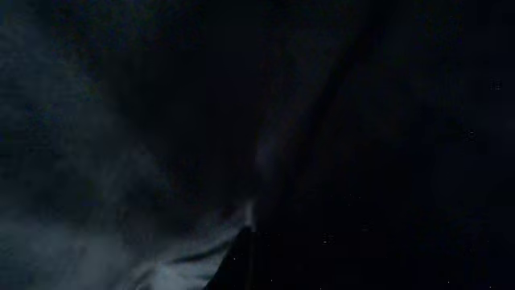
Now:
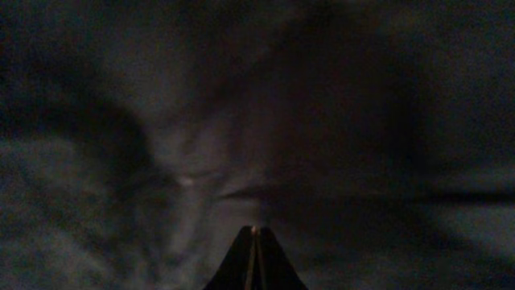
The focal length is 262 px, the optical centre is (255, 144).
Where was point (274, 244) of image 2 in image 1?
on the gripper
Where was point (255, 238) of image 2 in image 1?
on the gripper
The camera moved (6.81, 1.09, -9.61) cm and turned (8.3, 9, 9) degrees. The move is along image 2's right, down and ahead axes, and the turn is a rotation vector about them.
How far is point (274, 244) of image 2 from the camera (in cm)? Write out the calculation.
Same point in image 1: it moves with the camera, so can't triangulate
Estimated depth: about 7.7 cm
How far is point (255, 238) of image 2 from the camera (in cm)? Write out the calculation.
Same point in image 1: it moves with the camera, so can't triangulate
Estimated depth: about 8.9 cm
